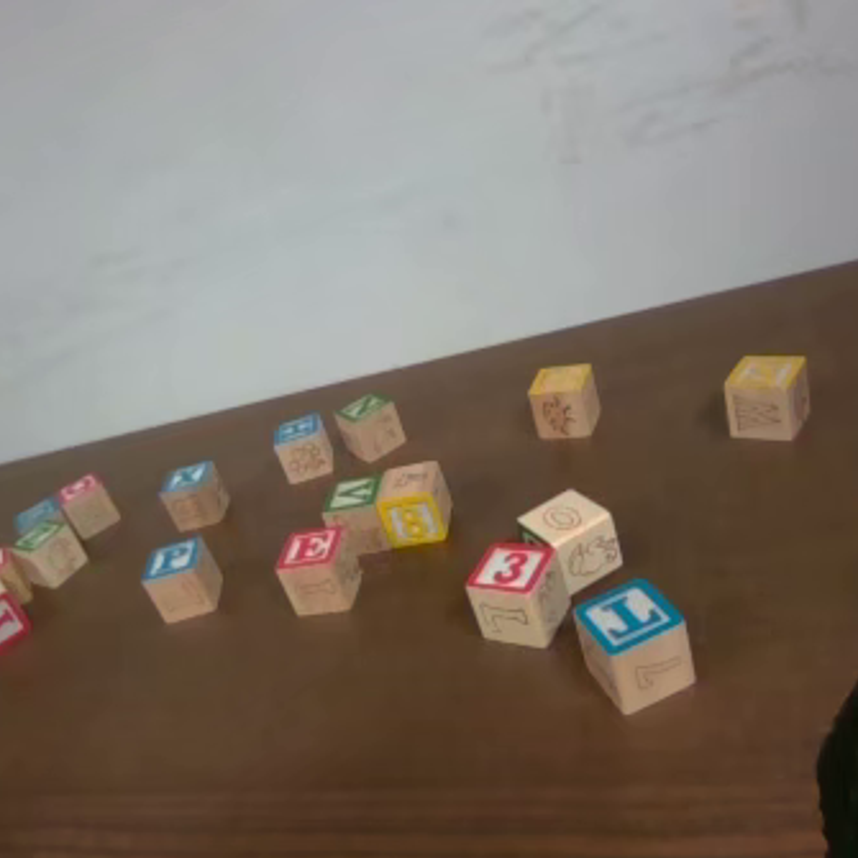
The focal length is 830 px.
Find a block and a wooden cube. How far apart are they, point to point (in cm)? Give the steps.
Block: pixel (631, 626), depth ≈ 29.7 cm
Wooden cube: pixel (767, 385), depth ≈ 40.3 cm
Offset in the image plane ≈ 14.0 cm
Depth offset = 40.3 − 29.7 = 10.6 cm
Straight-line distance = √(offset in the image plane² + depth offset²) = √(14.0² + 10.6²) = 17.6 cm
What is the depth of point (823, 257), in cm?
55.1
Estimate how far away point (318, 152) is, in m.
0.572
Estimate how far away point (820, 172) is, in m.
0.525
